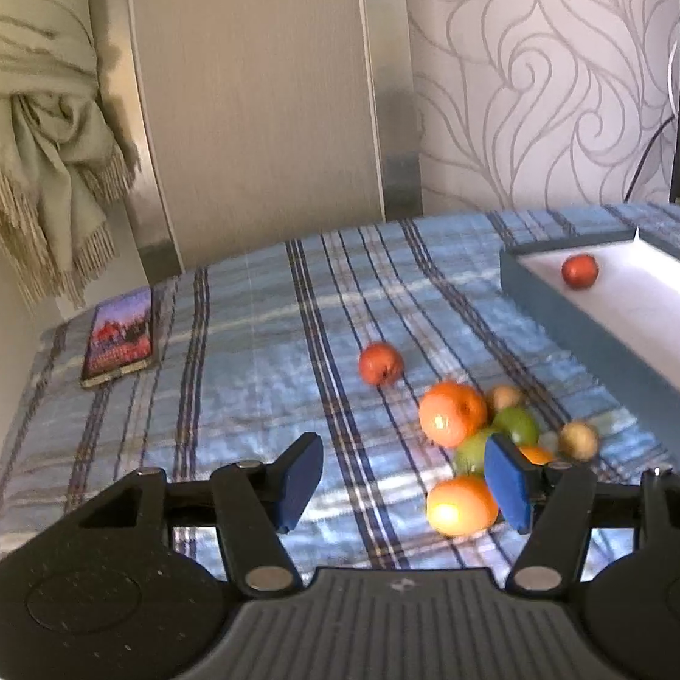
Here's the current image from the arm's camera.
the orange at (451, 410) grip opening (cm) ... 3.8
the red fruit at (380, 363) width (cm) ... 3.0
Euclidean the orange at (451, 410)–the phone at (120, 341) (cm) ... 32.5
